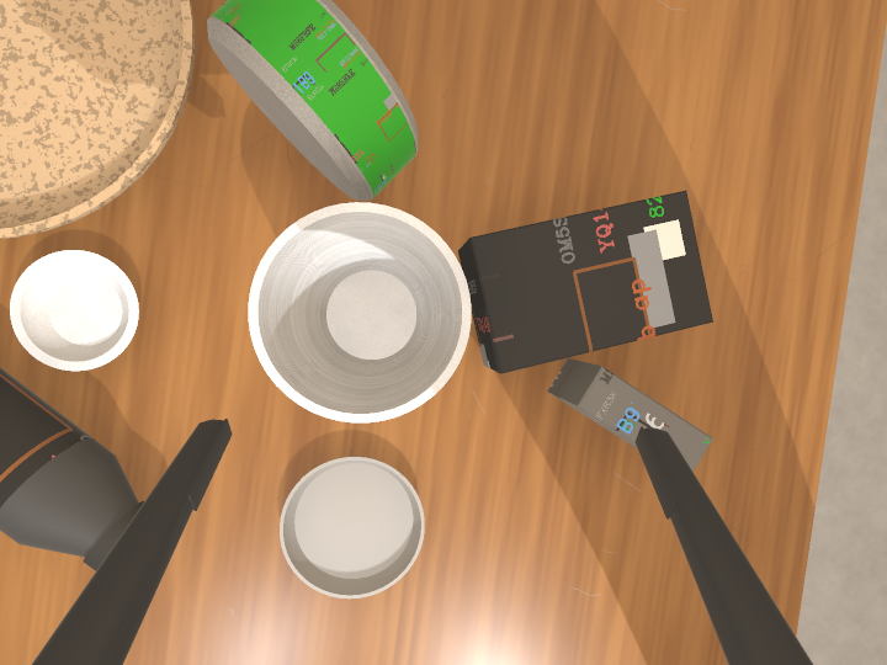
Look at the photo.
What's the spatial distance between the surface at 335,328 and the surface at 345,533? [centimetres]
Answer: 10.2 cm
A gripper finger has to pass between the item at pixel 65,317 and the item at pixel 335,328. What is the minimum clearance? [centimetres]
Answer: 7.7 cm
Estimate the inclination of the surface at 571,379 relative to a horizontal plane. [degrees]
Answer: 90 deg
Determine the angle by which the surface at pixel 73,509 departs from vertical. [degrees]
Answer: 57 deg
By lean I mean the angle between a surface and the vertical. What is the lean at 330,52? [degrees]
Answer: 77 deg
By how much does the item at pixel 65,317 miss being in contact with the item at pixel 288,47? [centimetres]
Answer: 9.6 cm
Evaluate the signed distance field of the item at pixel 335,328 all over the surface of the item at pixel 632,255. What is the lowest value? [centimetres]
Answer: 1.6 cm
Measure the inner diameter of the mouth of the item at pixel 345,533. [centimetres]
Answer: 6.5 cm
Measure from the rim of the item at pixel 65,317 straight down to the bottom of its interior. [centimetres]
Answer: 0.8 cm
